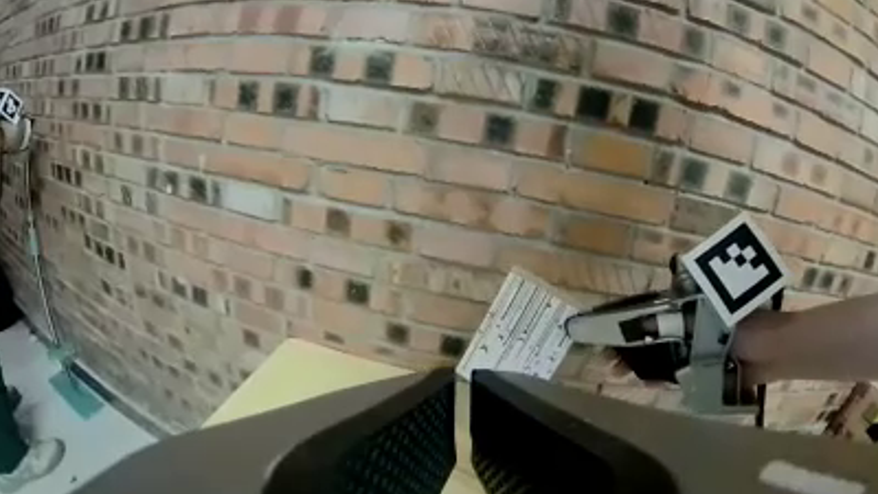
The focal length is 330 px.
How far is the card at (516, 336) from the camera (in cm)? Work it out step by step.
Real span ≈ 9.0 cm
Opposite edges: (484, 319), (561, 362)
Apparent span = √((561 - 484)² + (362 - 319)²) = 88 px
Depth = focal length × real span / apparent span = 330 × 9.0 / 88 = 33.8 cm
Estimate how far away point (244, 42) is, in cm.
44.9
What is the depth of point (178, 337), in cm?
64.5
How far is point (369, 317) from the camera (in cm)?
54.9
